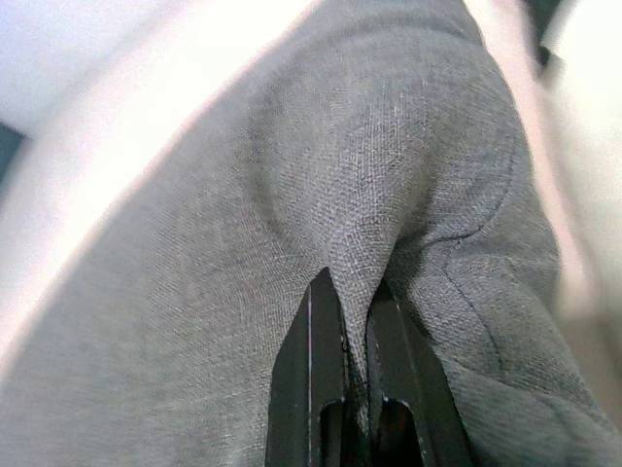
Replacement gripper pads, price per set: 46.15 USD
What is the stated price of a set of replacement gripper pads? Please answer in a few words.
46.15 USD
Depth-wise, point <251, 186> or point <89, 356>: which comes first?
Point <251, 186>.
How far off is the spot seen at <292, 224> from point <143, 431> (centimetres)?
8.0 centimetres.
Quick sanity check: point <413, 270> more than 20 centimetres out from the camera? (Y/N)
N.
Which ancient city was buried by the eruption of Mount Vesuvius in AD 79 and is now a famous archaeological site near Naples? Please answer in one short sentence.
The city was Pompeii.
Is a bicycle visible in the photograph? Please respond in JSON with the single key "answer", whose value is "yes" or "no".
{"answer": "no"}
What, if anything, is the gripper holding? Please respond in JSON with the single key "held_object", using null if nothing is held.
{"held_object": "grey fabric"}
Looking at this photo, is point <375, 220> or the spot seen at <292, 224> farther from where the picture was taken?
The spot seen at <292, 224>.
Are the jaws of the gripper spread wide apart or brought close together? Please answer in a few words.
Brought close together
